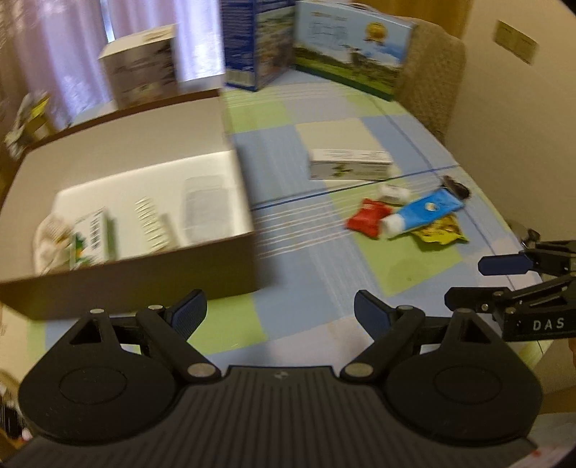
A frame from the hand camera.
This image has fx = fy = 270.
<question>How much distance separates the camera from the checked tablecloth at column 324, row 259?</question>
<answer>0.321 m</answer>
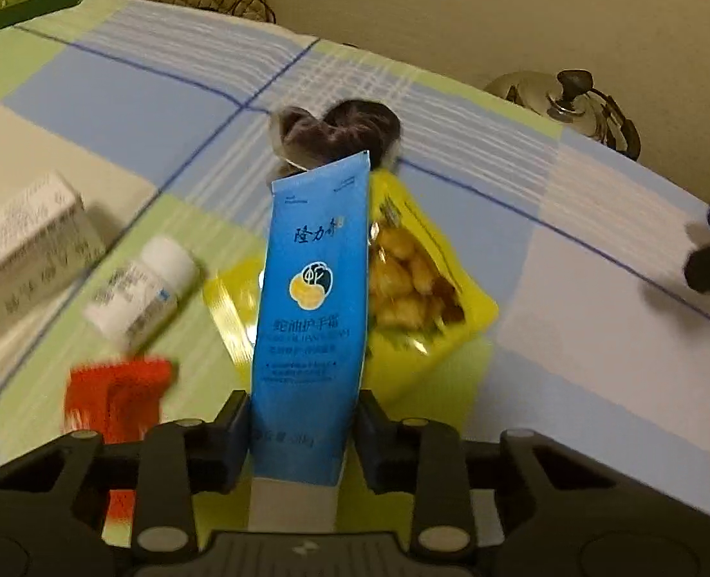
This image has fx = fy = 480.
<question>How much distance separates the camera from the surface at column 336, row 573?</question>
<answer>0.055 m</answer>
